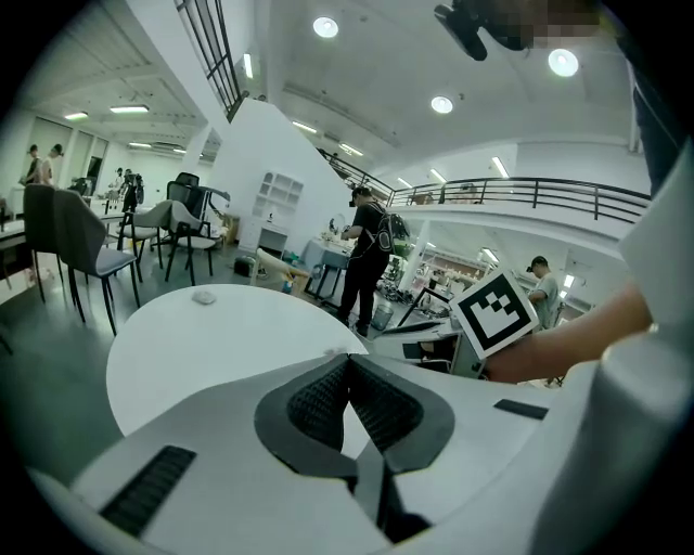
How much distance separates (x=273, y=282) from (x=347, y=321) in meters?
1.263

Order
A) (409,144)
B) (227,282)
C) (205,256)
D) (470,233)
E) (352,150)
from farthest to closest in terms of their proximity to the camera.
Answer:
1. (352,150)
2. (409,144)
3. (470,233)
4. (205,256)
5. (227,282)

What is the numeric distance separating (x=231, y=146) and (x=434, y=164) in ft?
24.034

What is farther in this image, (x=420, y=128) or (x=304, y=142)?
(x=420, y=128)

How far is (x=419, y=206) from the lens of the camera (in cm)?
492.8

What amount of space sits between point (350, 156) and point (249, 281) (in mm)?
8499

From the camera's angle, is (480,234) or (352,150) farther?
(352,150)

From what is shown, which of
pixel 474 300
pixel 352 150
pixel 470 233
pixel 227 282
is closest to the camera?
pixel 474 300

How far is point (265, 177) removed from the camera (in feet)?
10.972

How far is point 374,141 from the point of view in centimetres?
622.4

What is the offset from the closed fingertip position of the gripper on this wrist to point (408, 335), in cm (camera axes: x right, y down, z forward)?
(7.0, 2.5, 8.4)

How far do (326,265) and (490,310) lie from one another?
1.818 meters

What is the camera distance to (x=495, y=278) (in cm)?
12.7

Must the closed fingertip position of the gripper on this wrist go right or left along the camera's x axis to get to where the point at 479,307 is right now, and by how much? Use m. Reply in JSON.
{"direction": "right", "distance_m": 0.120}

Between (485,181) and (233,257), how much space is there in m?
6.174

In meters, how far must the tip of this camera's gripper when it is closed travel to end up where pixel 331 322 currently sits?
0.381

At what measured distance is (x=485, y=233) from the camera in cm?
358.8

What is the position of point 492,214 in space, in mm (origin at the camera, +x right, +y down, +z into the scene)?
(3374, -1384, 2937)

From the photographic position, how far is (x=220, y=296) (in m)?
0.365

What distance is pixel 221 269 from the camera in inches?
79.96

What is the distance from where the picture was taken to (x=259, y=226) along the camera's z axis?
335.1 cm

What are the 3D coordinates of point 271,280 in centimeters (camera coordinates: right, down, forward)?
(-117.1, 10.1, 242.0)

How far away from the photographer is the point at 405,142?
553.7 centimetres

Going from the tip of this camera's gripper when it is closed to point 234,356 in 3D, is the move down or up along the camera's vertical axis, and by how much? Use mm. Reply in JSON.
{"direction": "down", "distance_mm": 89}

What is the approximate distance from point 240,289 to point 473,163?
775.0 cm

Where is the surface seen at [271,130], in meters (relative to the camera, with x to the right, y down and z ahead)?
(-1.845, -3.516, 3.050)
